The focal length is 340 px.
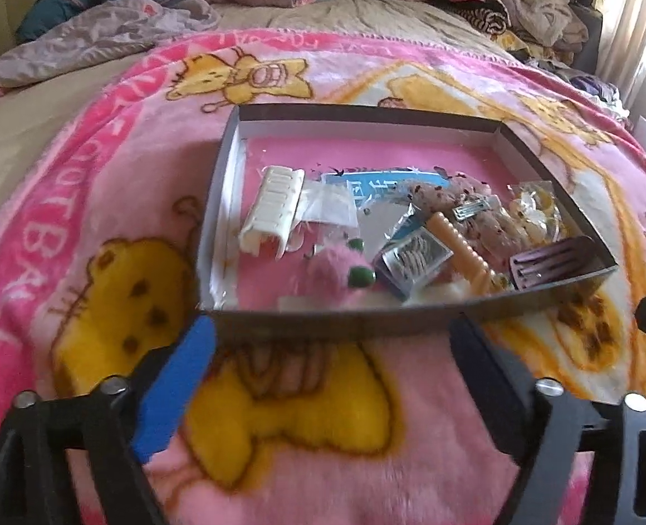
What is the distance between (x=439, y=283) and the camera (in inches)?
8.83

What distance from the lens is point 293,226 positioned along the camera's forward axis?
20.3cm

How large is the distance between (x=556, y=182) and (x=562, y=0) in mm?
1901

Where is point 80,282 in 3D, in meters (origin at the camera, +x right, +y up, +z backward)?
(-0.179, -0.019, -0.208)

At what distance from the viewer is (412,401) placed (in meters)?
0.181

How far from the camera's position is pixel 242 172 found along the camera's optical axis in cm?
28.8

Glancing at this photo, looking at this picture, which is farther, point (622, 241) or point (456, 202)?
point (622, 241)

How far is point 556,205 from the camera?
0.887 feet

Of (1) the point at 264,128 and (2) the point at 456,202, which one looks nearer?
(2) the point at 456,202

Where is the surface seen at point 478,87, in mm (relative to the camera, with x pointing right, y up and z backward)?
(277, 304, -506)

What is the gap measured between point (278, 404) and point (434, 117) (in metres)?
0.315

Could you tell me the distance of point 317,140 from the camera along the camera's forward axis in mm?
328

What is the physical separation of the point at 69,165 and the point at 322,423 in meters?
0.334

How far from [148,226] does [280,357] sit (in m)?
0.143

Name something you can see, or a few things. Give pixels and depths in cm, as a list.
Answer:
- tray (358, 322): 17.6 cm
- pink blanket (52, 230): 22.9 cm
- blue card (375, 186): 28.4 cm

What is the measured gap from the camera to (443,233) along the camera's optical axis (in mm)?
226

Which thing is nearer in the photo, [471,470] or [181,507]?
[181,507]

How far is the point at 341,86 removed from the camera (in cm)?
42.3
